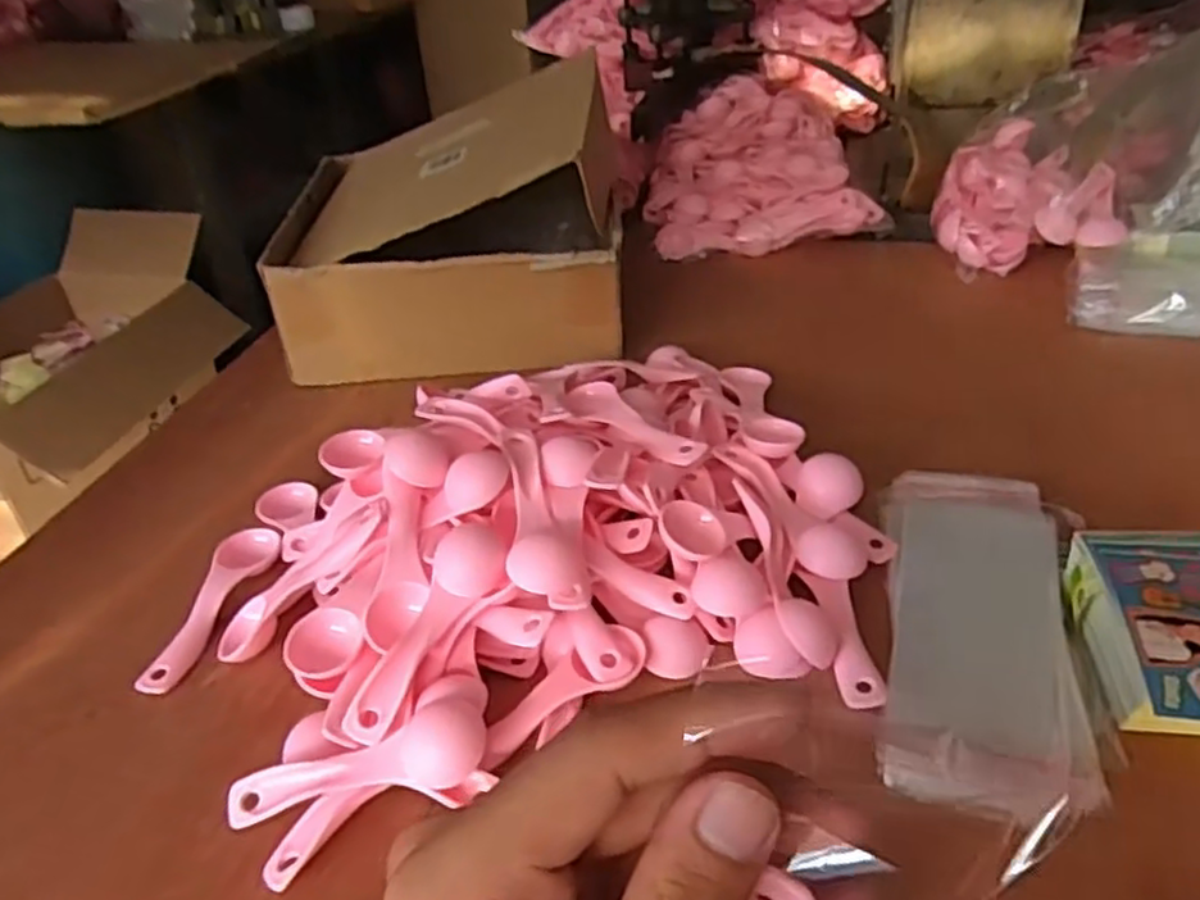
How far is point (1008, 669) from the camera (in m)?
0.441
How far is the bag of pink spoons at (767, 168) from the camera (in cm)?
94.2
